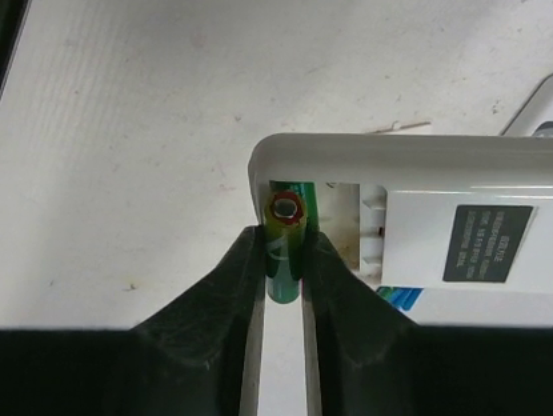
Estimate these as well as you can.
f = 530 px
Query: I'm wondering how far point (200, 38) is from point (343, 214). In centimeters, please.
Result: 13.3 centimeters
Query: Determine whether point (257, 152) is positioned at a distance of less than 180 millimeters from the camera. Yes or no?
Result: yes
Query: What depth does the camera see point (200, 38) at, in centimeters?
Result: 22.8 centimeters
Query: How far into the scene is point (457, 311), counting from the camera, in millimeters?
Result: 556 millimeters
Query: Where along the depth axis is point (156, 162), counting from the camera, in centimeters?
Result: 27.5 centimeters
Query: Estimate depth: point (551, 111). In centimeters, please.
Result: 31.6 centimeters
